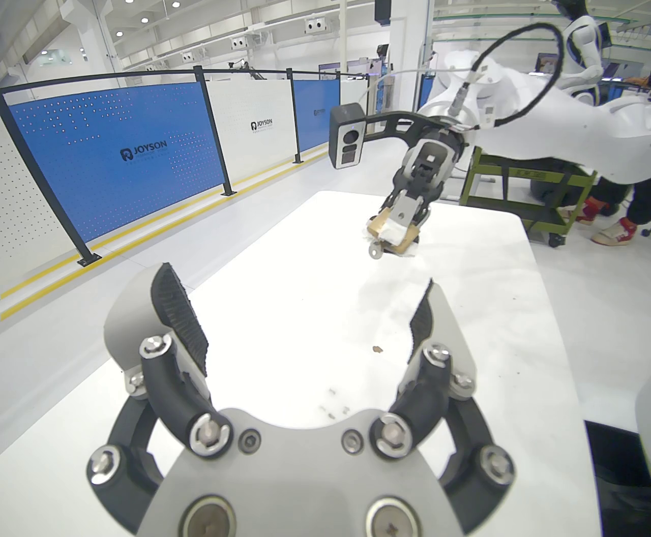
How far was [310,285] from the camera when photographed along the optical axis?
45.7 cm

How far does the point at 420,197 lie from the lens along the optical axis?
9.12 inches

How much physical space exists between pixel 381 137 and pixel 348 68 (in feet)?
18.849

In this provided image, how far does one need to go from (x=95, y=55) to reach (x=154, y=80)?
2693mm

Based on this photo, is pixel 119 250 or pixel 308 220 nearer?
pixel 308 220

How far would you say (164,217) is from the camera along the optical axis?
2.142 meters

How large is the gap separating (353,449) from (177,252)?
1999 mm

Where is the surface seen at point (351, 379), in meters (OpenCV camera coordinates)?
(0.055, 0.137, 0.304)

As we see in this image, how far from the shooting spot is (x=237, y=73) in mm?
2390

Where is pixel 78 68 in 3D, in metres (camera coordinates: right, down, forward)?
(-3.194, -2.819, 2.979)

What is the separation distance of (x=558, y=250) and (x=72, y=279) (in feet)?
10.932

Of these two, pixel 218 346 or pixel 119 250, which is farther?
pixel 119 250

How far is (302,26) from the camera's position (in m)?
4.451

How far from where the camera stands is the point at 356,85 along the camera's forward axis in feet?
13.906

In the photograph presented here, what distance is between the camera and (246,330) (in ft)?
1.240

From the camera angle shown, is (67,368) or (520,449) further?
(67,368)

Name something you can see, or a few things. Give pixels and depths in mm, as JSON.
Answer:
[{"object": "small silver key", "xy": [375, 251], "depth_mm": 249}]

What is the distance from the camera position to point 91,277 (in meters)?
1.578
